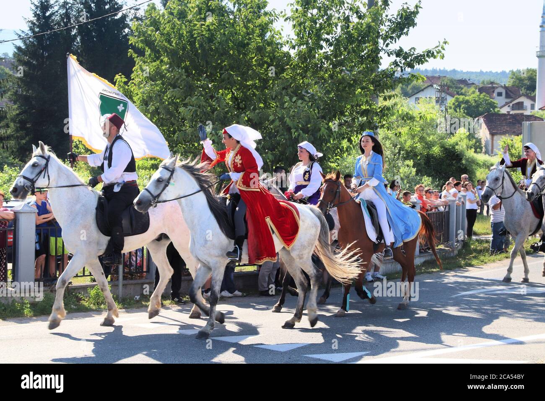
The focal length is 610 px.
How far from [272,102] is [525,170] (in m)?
6.16

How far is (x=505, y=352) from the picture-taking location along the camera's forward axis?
23.2ft

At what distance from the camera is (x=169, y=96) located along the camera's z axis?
46.0 feet

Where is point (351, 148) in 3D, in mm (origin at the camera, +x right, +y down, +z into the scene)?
(2030, -1330, 15578)

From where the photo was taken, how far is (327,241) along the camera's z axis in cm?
929

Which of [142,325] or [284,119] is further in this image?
[284,119]

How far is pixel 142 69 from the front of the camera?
14.8m

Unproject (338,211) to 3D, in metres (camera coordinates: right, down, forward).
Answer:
(1.08, 0.18, 9.91)

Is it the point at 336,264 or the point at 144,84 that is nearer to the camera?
the point at 336,264

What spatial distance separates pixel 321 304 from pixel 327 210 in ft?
7.17

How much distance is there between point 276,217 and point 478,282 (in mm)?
6727

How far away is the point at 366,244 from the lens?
1007 cm

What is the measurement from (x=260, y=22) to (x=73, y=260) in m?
8.08

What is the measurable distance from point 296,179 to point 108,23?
121 feet

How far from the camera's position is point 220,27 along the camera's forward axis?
45.0 feet

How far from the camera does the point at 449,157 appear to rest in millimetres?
38875

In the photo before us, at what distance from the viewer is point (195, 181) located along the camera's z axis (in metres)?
8.03

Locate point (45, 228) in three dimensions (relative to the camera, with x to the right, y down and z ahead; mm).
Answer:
(-3956, 486, 10570)

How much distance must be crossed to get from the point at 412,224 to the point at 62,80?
122 ft

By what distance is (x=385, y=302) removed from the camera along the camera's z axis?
11.1m
